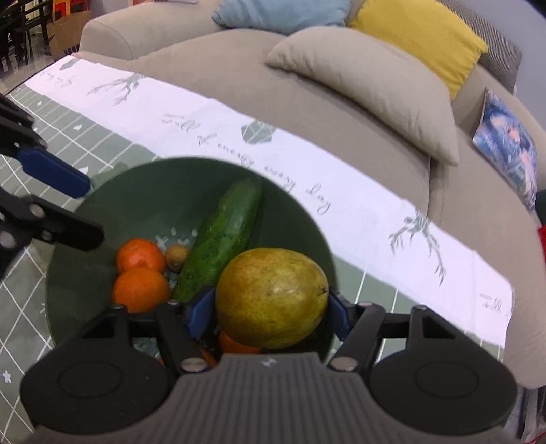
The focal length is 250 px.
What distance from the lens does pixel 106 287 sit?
18.4 cm

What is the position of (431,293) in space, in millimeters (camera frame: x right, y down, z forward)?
(214, 83, 281)

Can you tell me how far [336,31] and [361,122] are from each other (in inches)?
12.36

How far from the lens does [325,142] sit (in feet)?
1.265

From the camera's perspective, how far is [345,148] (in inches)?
15.36

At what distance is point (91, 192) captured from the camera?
158mm

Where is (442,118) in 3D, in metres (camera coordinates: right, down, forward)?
(0.365, -0.237, 0.409)

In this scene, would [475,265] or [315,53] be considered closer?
[475,265]

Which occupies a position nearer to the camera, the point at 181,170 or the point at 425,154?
the point at 181,170

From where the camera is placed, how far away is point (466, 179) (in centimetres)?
45.9

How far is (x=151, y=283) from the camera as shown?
0.521 feet

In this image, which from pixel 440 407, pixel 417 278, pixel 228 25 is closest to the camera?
pixel 440 407

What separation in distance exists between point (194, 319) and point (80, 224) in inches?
3.01

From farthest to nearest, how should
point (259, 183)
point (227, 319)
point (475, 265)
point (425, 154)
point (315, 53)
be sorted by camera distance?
point (425, 154), point (315, 53), point (475, 265), point (259, 183), point (227, 319)

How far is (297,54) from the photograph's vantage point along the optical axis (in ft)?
1.420

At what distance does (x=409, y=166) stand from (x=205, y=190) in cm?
39.3

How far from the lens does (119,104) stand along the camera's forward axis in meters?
0.337

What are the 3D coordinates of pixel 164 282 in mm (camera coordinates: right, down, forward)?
(-74, 37, 169)

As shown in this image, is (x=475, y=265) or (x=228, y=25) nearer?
(x=475, y=265)

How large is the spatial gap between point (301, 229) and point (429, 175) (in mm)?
426

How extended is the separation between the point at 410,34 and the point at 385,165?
0.603 meters

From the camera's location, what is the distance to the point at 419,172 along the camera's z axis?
43.3cm

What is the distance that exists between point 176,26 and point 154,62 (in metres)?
0.251
